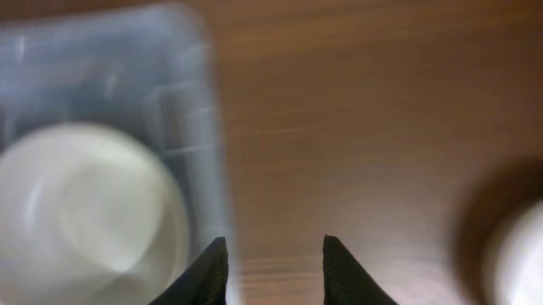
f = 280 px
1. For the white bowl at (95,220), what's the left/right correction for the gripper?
Left 7.8 inches.
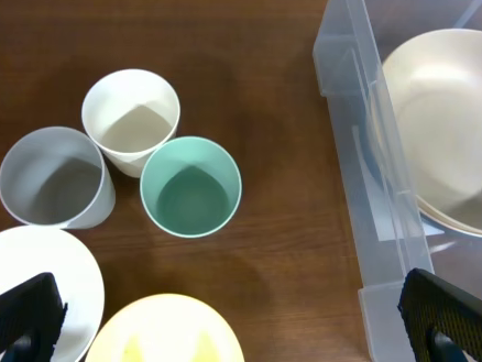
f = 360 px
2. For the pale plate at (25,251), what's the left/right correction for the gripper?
Left 6.8 inches.
